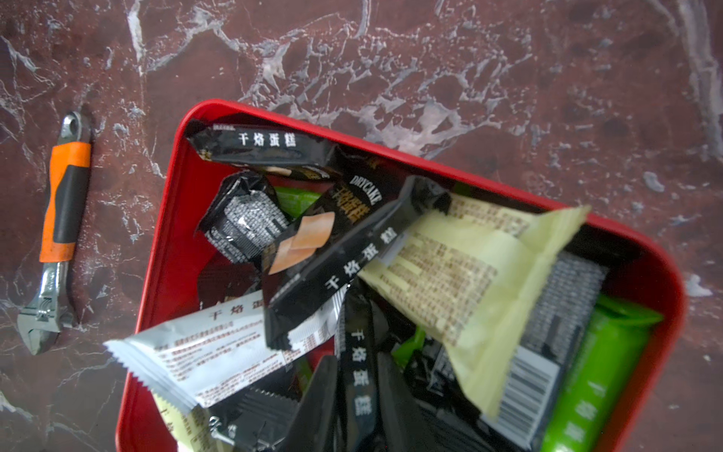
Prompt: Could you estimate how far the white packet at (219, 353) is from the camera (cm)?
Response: 10.6 cm.

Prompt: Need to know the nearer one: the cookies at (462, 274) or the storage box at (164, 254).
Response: The cookies.

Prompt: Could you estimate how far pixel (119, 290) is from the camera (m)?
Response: 0.209 m.

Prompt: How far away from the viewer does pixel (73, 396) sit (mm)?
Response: 232 mm.

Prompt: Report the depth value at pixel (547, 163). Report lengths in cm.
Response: 12.5 cm.

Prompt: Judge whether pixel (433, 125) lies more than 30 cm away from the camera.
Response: No.

